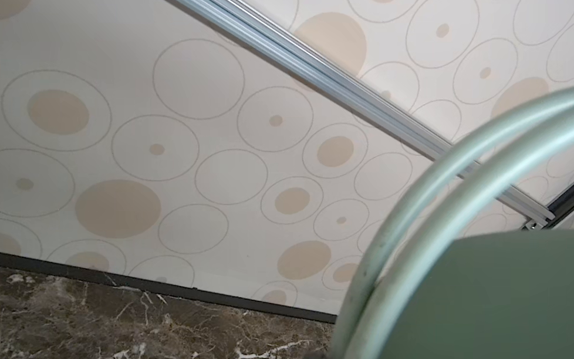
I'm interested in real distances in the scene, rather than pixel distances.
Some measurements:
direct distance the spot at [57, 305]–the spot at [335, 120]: 42.7 cm
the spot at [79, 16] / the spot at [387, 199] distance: 51.5 cm
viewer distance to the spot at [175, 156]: 55.2 cm
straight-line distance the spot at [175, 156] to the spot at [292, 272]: 34.0 cm
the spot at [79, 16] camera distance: 41.7 cm
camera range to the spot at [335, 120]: 56.0 cm
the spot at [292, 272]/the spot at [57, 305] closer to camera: the spot at [57, 305]
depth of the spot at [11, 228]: 57.1 cm
